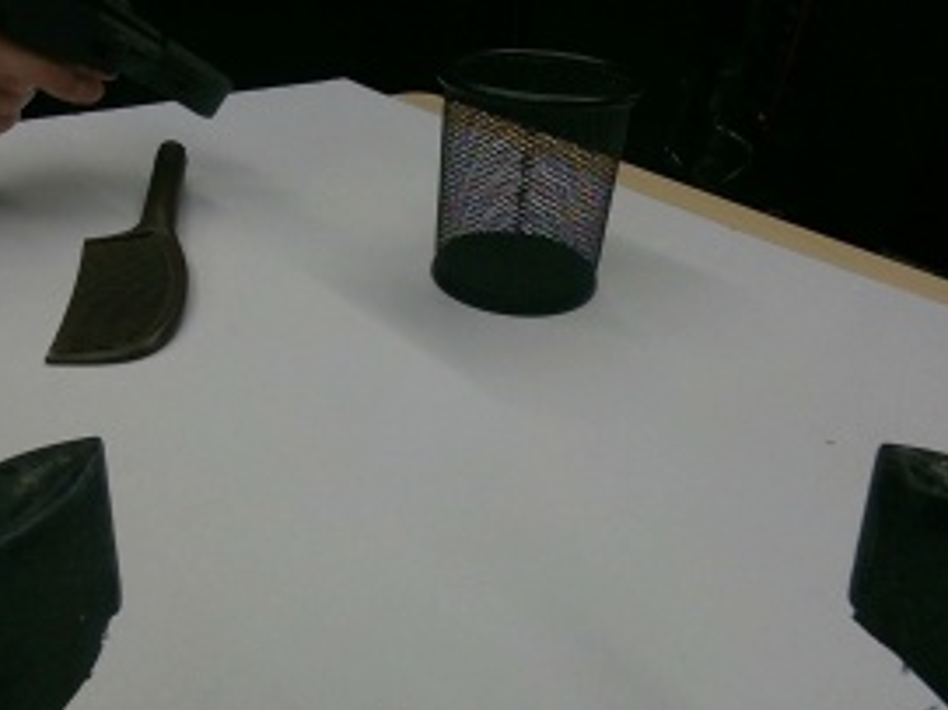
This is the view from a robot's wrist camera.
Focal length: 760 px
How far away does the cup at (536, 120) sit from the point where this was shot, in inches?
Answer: around 11.9in
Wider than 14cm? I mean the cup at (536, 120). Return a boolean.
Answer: false
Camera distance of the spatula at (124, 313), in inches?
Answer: around 12.9in
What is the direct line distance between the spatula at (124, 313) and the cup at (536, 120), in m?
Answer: around 0.190m
